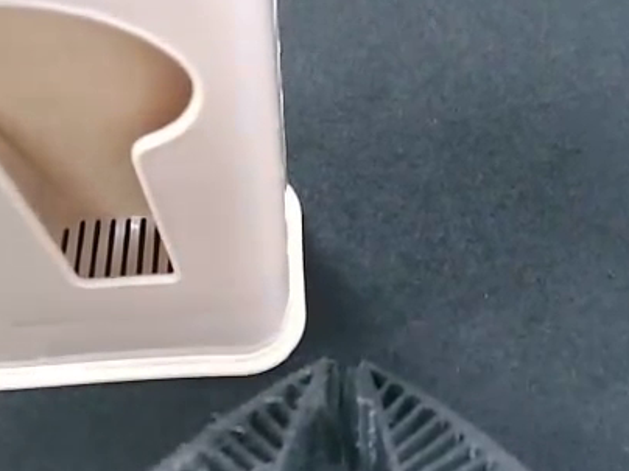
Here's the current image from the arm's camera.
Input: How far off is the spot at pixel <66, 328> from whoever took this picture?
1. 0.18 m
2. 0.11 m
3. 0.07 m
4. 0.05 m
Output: 1
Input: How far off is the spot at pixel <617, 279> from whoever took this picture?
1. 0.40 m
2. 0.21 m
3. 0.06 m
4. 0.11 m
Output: 2
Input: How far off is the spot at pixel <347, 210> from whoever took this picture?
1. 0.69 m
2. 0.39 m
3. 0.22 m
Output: 3
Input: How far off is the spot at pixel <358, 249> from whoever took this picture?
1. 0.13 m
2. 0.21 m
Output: 2
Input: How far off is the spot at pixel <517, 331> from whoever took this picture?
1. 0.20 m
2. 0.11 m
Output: 1
